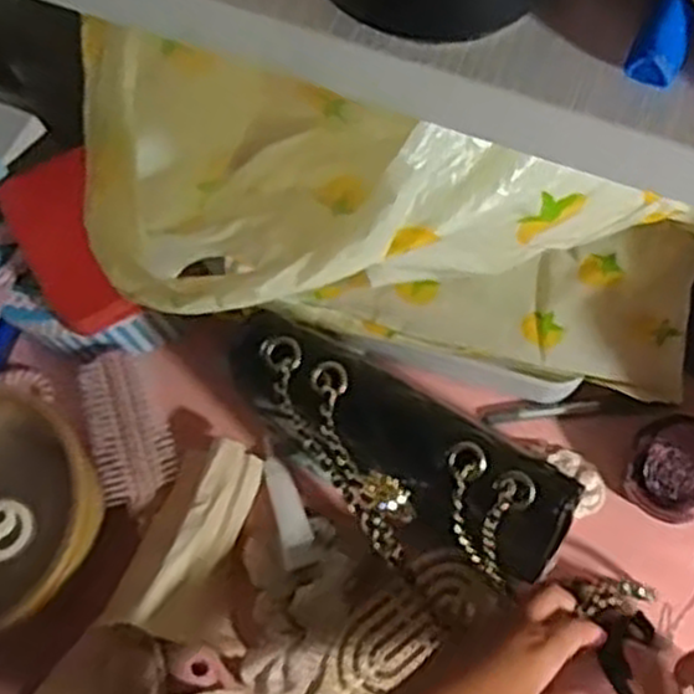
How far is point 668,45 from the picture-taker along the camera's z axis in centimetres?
14.9

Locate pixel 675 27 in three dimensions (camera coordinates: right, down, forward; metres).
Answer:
(0.056, -0.055, 0.150)

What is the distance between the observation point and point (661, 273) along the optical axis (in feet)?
1.613

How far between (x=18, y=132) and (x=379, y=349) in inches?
10.59

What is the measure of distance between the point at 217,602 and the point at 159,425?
0.121 meters

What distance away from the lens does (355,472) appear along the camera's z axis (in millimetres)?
546

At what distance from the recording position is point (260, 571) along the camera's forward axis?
606mm

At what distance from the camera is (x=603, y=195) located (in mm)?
296

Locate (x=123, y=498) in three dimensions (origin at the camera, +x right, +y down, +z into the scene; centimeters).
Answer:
(-13.4, 9.4, 63.2)

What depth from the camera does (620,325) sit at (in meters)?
0.527

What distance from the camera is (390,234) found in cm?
27.3

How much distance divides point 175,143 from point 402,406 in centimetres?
18.5

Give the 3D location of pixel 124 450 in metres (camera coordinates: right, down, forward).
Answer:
(-0.135, 0.064, 0.636)

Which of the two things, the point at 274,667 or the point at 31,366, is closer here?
the point at 274,667

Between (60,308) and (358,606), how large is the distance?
0.257 metres

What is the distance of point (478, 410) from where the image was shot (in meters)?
0.644

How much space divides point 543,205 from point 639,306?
0.255 meters

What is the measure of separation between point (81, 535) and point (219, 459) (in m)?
0.088

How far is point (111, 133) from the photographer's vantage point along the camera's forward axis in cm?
33.8
